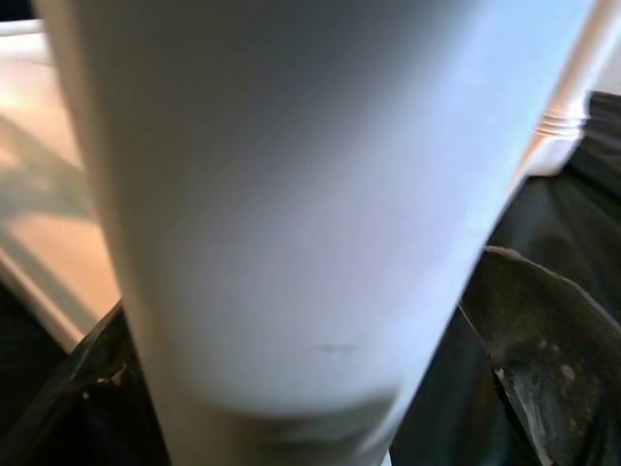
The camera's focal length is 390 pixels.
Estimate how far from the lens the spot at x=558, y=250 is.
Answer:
I'd estimate 25.7 centimetres.
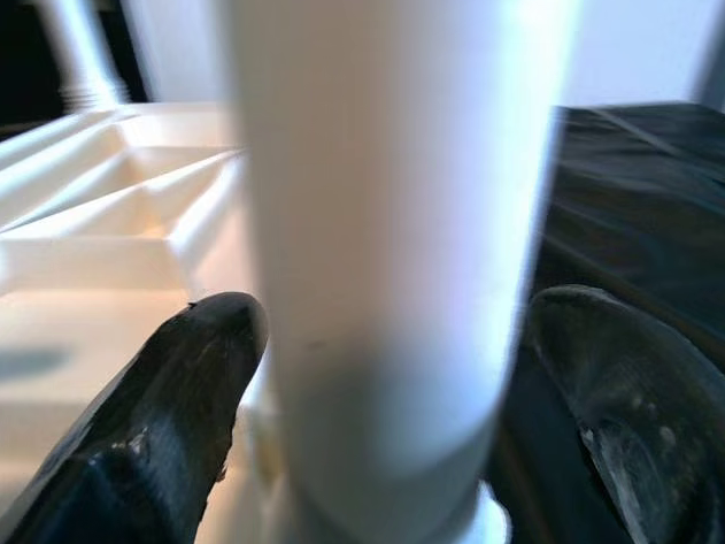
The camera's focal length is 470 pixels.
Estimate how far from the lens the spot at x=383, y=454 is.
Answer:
I'd estimate 7.0 centimetres.
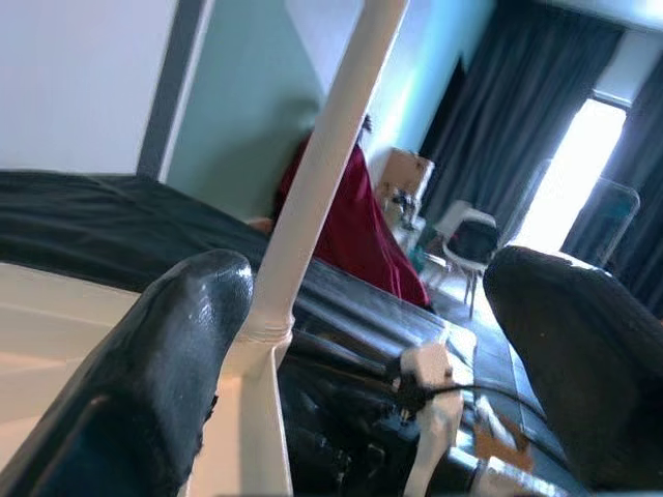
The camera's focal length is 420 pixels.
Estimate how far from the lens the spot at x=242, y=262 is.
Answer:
I'd estimate 10.0 centimetres.
